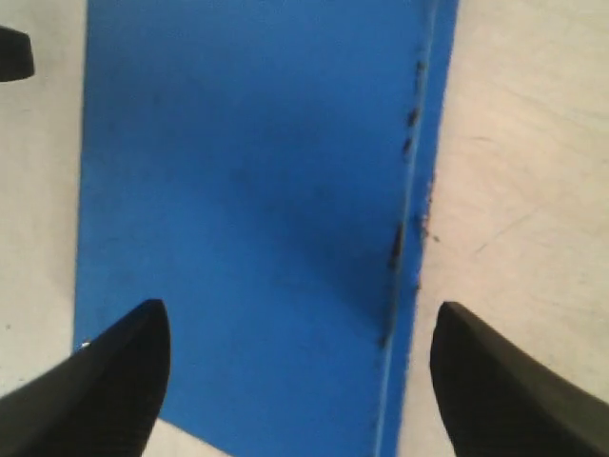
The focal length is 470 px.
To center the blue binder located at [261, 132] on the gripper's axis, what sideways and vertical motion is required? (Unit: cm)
Left 1.5 centimeters; up 3.7 centimeters.
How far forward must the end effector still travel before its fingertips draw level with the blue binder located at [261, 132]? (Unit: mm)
Roughly 77 millimeters.
